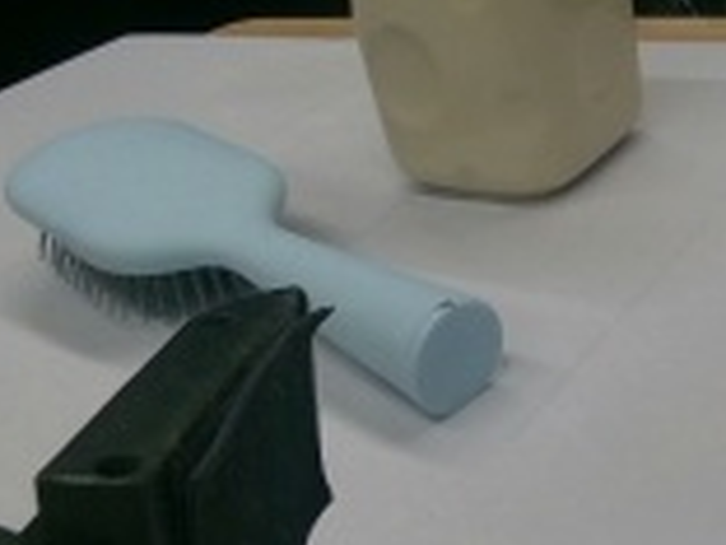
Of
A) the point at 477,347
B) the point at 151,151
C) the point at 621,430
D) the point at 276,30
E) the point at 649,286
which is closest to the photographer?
the point at 621,430

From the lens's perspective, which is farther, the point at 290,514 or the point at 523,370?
the point at 523,370

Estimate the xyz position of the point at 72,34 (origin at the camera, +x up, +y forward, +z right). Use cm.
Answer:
(21.1, 98.6, -25.3)

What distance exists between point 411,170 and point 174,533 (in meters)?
0.32

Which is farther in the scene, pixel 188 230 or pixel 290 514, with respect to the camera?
pixel 188 230

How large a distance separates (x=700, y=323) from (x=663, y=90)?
0.19 m

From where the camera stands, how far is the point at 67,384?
330mm

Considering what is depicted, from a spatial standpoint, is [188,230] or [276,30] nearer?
[188,230]

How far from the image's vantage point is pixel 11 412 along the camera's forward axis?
0.32m

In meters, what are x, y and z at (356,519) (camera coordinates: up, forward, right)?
(-0.057, 0.235, -0.001)

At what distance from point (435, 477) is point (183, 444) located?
171 mm

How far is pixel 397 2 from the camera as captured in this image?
0.34m

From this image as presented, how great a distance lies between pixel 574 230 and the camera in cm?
33.0

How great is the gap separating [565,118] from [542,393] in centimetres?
12.0

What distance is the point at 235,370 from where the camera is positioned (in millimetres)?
87

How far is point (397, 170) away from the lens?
0.42 meters

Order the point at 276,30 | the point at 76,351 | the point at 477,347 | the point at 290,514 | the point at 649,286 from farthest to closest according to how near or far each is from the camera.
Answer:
the point at 276,30 → the point at 76,351 → the point at 649,286 → the point at 477,347 → the point at 290,514

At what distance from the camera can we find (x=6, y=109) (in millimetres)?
643

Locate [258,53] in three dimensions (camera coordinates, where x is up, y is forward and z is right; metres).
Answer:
(0.129, 0.634, -0.058)

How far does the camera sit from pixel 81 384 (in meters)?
0.33

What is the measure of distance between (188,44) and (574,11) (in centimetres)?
40.0

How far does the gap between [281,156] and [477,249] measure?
15.3cm

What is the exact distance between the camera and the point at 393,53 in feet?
1.17
